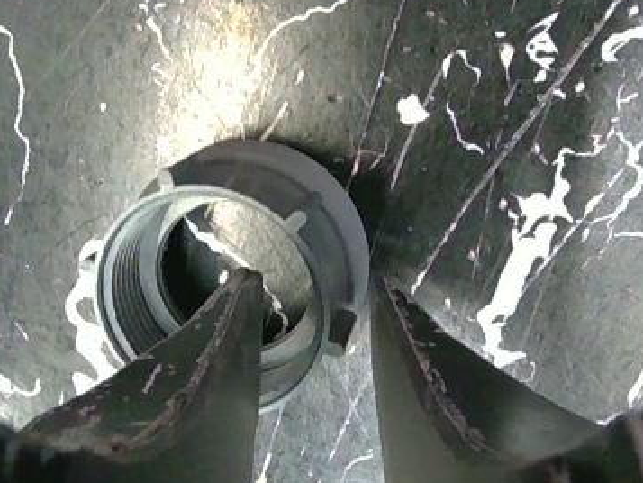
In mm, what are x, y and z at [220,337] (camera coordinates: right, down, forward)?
(-15, 15, 109)

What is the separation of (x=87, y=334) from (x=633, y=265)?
13.8cm

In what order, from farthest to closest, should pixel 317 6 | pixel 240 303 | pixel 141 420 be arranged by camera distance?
pixel 317 6
pixel 240 303
pixel 141 420

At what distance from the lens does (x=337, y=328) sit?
15.0 cm

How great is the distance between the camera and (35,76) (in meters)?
0.17

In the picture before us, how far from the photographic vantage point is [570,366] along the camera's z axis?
0.17 meters

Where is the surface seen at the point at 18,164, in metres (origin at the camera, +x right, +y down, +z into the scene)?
(-0.078, -0.020, 0.181)

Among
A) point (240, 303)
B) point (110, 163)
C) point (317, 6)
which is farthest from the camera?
point (110, 163)

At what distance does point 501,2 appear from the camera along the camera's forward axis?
0.14 meters

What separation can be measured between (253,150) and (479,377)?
80 mm

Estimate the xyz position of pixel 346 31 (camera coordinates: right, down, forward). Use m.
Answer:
(0.006, -0.046, 0.153)

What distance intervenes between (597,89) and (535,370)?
0.07 m

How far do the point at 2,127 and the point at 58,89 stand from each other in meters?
0.02

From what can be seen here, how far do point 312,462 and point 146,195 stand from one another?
89mm

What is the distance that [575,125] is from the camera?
14.8cm

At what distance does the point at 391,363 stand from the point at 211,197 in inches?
2.05

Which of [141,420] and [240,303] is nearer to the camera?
[141,420]

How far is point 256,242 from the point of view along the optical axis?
0.567 ft

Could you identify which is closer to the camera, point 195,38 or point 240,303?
point 240,303

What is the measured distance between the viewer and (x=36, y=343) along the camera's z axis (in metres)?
0.20

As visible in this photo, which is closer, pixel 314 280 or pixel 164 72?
pixel 314 280

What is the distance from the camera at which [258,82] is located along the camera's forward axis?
0.16 m

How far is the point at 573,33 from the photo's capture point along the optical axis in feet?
0.47
